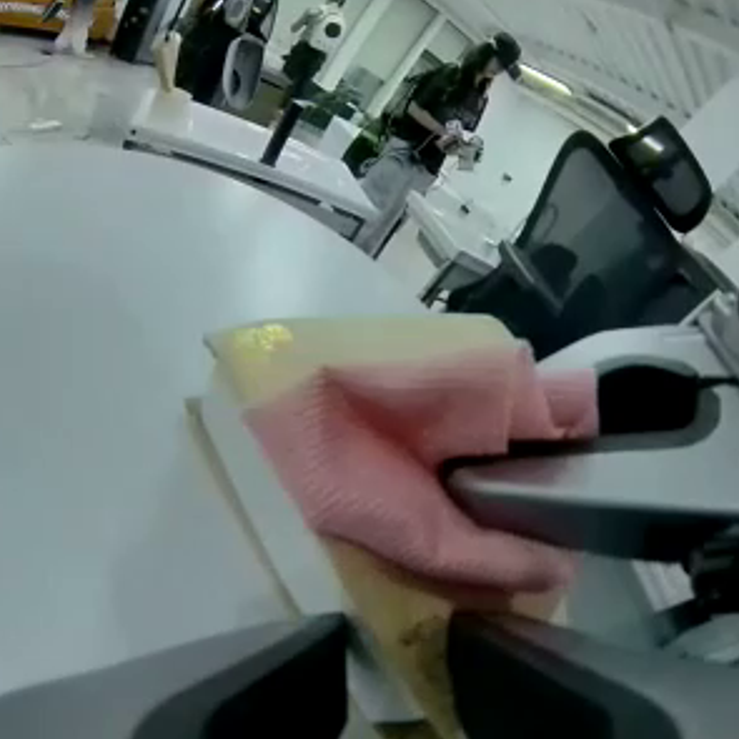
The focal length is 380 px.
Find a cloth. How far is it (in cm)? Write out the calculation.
Pixel: (341, 462)
Edge pixels: (404, 566), (429, 362)
Span in the image = √((429 - 404)² + (566 - 362)²) = 206 px
Actual span ≈ 5.8 cm
Distance from the camera = focal length · actual span / span in the image = 380 · 5.8 / 206 = 10.7 cm
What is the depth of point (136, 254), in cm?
18.6
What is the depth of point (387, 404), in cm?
10.6
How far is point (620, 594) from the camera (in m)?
1.536
